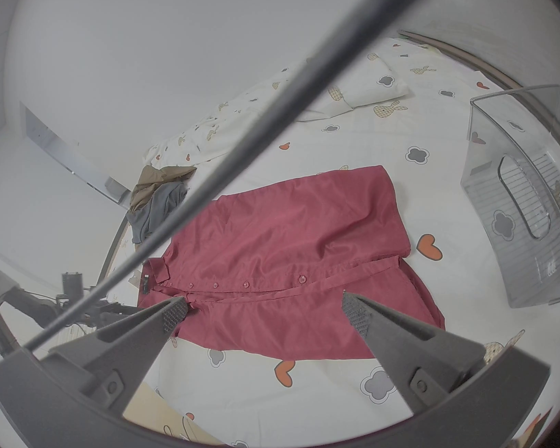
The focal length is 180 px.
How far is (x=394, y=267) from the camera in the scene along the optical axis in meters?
0.194

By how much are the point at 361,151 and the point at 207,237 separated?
16.68 inches

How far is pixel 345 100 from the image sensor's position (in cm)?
39.4

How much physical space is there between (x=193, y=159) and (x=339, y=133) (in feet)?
2.555

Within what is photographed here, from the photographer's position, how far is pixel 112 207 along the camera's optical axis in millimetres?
2614

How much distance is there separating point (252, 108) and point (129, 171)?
71.69 inches

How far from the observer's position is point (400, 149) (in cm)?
30.0

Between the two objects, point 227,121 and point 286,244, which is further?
point 227,121

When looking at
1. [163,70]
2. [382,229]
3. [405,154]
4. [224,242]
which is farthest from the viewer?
[163,70]

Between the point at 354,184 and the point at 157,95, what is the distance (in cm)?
137.4

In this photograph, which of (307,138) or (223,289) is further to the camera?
(307,138)

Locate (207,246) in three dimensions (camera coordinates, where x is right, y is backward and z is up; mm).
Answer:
(-186, -433, -60)

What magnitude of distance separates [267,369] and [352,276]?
195mm

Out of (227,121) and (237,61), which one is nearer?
(227,121)

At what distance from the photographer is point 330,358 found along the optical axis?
7.53 inches

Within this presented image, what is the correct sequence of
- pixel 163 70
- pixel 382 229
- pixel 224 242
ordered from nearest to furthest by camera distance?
pixel 382 229, pixel 224 242, pixel 163 70

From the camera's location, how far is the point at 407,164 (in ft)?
0.918

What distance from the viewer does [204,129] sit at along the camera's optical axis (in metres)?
0.775

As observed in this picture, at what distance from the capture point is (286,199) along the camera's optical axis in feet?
1.178

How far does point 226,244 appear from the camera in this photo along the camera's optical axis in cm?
39.9

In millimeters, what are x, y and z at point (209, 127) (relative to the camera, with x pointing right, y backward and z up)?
(-349, -763, 480)

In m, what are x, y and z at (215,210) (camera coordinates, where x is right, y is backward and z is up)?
(-0.162, -0.430, 0.032)

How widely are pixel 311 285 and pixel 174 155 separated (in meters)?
1.130
